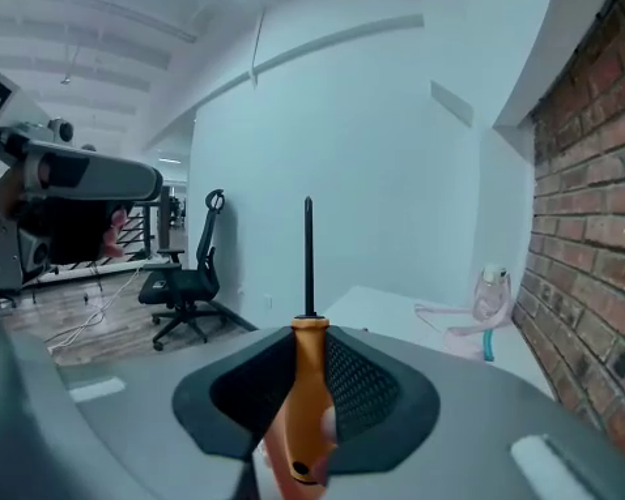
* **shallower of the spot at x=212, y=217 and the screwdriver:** The screwdriver.
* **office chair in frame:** 1.
